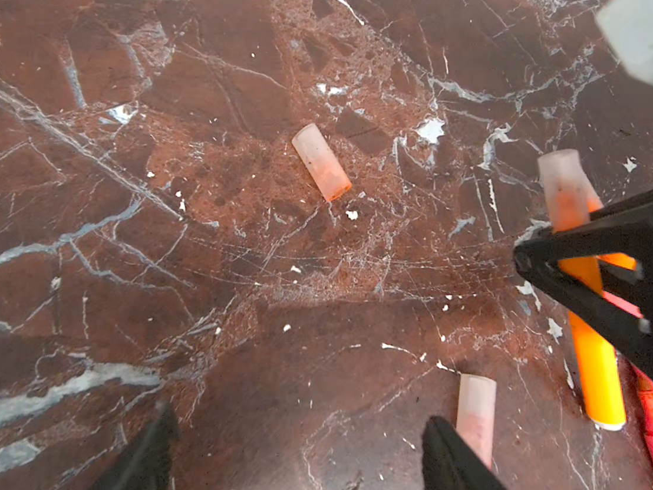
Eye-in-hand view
the orange pen at (597, 371) left-right offset ... Right 14.9cm
